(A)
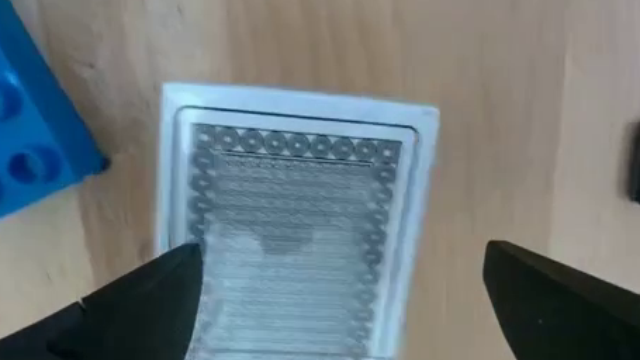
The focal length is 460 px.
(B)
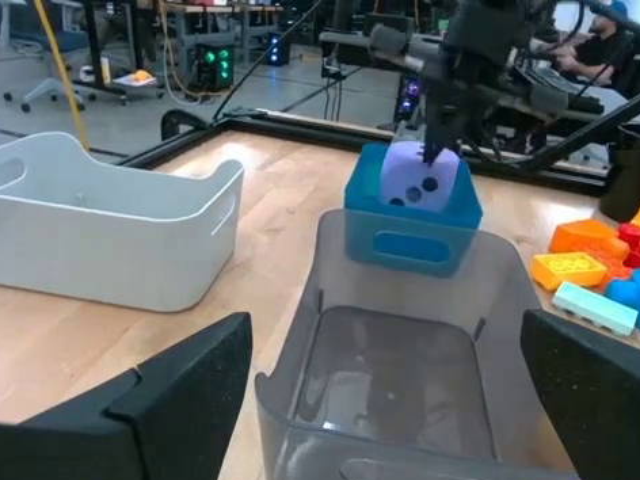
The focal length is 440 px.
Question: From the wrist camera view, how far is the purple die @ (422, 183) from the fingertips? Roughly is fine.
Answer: 13 inches

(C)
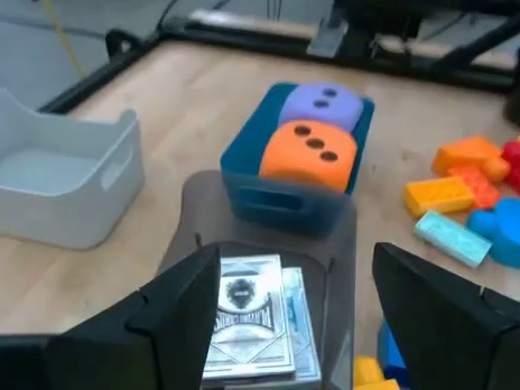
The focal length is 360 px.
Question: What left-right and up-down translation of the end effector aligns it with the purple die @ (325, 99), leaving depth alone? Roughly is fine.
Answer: Right: 2 inches / up: 1 inch

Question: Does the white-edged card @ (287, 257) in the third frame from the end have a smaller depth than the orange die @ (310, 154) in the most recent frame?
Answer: Yes

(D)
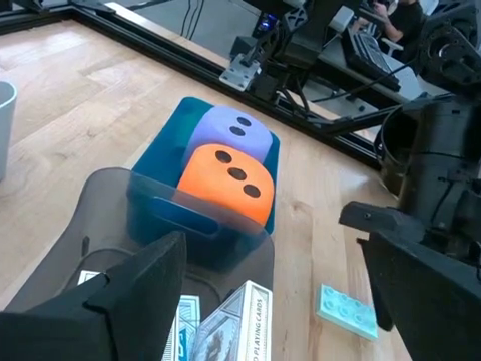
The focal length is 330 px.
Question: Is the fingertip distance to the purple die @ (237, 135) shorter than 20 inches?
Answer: Yes

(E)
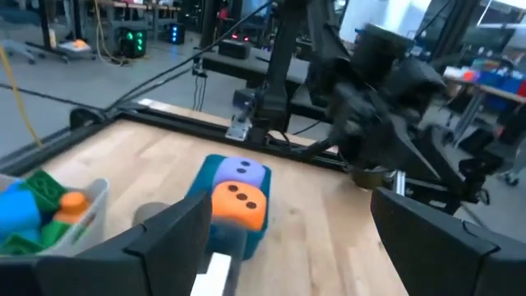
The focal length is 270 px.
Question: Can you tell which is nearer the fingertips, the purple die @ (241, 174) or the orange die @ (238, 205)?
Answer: The orange die

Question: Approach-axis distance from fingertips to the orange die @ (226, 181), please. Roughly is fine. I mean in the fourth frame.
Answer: 6 inches

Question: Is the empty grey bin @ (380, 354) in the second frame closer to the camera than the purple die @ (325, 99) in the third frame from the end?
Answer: Yes

